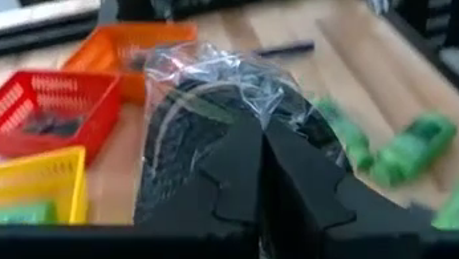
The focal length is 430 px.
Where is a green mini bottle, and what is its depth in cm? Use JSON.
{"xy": [421, 144], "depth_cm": 45.9}
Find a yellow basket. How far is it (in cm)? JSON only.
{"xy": [37, 178], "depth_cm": 48.5}
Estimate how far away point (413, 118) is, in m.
0.536
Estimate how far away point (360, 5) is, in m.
0.812
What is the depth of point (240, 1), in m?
0.884
